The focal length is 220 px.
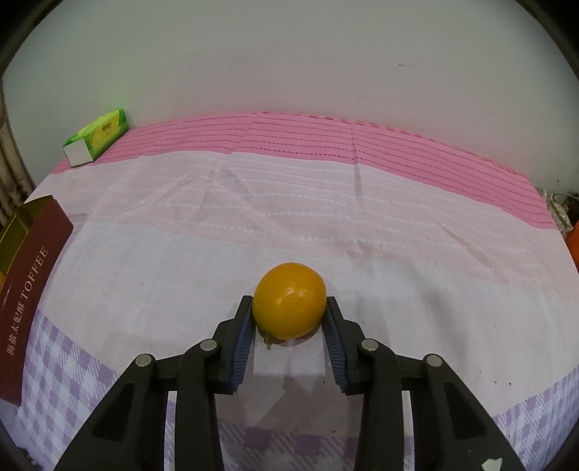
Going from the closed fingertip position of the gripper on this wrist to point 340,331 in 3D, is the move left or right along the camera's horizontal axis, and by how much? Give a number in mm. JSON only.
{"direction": "right", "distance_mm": 21}

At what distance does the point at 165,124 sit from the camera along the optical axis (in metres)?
0.33

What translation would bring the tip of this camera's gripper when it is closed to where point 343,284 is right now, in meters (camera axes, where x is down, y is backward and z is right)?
(-0.012, -0.008, 0.034)

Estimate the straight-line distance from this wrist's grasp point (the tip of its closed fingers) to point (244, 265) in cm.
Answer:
4.2

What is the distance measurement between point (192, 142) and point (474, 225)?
1.199ft

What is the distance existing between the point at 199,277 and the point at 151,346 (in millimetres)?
56

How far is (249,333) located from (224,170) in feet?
0.57

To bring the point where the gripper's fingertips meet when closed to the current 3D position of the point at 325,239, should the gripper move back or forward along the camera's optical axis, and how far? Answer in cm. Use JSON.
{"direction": "forward", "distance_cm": 3.1}

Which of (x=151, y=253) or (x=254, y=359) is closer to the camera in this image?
(x=254, y=359)

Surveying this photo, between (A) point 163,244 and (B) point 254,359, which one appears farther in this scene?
(A) point 163,244

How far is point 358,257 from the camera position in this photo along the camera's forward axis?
150 mm

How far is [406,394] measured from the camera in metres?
0.09

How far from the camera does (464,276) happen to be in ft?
0.45

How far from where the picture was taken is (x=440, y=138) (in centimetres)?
29.5

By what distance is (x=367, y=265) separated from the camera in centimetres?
14.5

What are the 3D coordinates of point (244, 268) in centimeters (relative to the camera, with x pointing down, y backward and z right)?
(1.5, -14.4, -2.9)

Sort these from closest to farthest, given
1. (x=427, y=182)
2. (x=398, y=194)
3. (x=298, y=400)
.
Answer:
1. (x=298, y=400)
2. (x=398, y=194)
3. (x=427, y=182)

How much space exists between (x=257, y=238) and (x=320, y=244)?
45mm

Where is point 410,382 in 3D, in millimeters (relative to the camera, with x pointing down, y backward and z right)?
(50, -61, 45)

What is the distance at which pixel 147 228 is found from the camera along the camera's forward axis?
0.17 metres

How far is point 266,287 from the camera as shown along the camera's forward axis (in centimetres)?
10.4

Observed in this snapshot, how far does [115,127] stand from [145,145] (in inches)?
6.06

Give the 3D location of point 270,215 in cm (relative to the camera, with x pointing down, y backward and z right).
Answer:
(-2.4, -17.5, -1.4)

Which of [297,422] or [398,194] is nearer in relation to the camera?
[297,422]

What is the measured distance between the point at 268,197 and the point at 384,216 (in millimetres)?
101

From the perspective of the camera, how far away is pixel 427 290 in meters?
0.13

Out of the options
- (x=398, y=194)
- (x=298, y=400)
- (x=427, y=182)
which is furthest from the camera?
(x=427, y=182)
